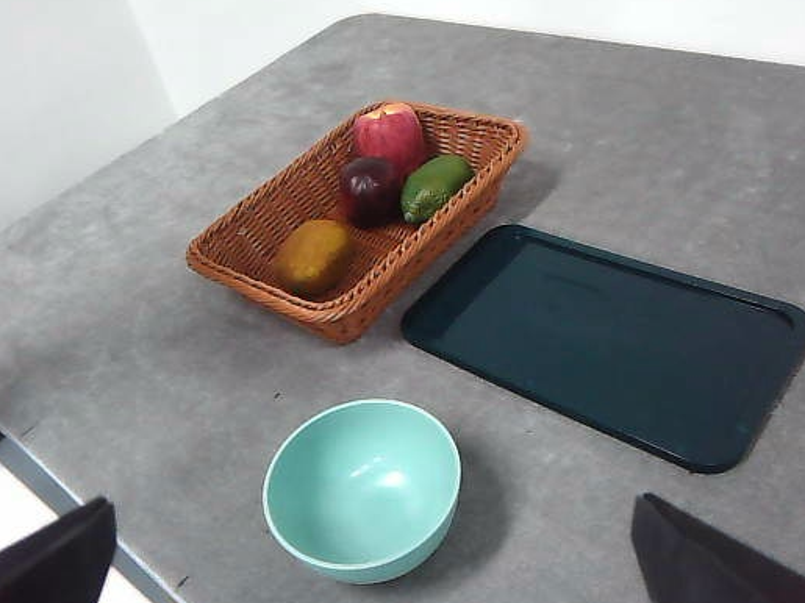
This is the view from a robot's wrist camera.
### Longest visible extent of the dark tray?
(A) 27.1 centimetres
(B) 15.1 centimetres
(A)

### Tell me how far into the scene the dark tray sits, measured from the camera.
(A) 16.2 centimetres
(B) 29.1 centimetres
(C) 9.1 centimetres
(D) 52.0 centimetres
(D)

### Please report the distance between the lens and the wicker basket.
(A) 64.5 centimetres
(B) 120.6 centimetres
(A)

